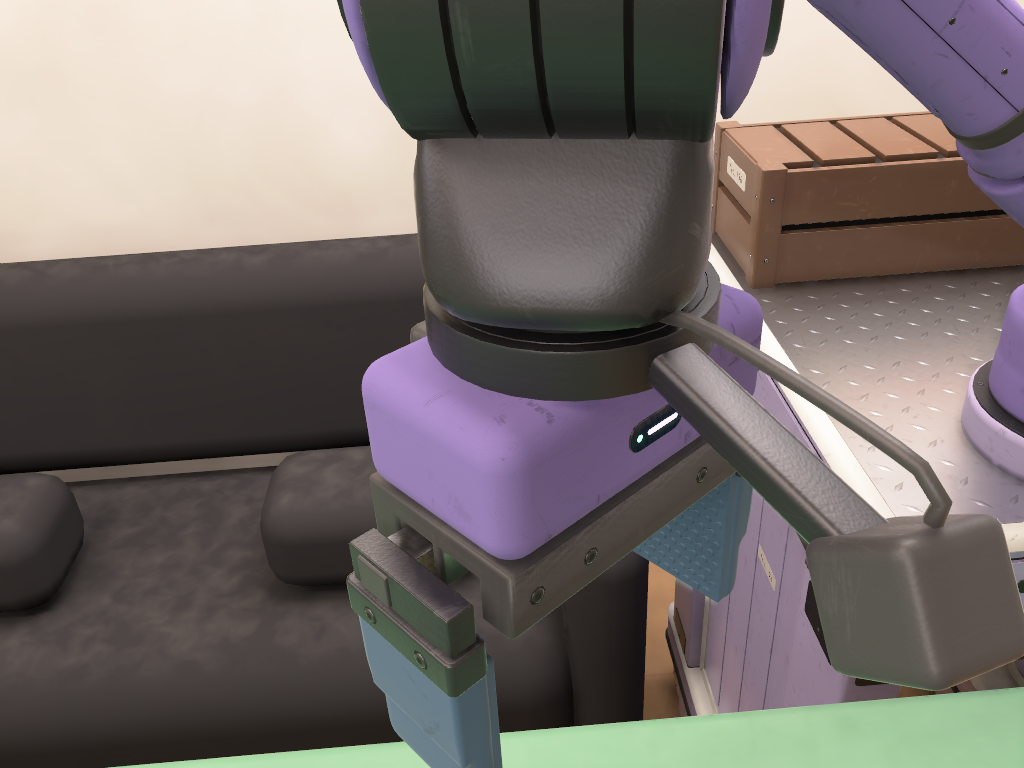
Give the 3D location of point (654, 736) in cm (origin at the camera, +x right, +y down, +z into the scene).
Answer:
(10.7, 26.6, 67.2)

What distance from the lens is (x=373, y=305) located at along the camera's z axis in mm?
1619

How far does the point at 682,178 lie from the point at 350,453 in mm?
1388

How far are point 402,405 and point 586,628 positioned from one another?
1.202 meters

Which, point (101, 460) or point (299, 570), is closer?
point (299, 570)

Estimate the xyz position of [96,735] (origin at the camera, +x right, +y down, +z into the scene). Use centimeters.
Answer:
(-64.2, 54.4, 137.9)

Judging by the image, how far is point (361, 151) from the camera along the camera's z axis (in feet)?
6.083

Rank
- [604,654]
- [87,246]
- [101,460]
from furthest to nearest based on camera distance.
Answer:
1. [87,246]
2. [101,460]
3. [604,654]

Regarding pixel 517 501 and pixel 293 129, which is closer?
pixel 517 501

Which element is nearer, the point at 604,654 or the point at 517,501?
the point at 517,501

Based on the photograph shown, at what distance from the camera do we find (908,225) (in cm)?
106.2

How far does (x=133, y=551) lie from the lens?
160.2 cm

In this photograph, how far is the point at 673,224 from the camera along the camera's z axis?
0.173 m

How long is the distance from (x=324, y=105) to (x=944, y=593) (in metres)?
1.823

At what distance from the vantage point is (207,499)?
1.722m

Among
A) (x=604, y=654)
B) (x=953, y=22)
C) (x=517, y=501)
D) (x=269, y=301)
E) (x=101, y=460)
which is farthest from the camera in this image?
(x=101, y=460)

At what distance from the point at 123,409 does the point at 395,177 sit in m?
0.717

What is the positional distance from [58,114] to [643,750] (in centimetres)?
170.4

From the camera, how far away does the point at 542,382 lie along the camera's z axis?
0.609ft

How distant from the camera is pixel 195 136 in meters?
1.817

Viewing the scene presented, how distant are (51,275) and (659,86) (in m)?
1.692

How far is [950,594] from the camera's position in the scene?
138mm

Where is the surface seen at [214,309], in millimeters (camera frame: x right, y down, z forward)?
(-536, -134, 1606)
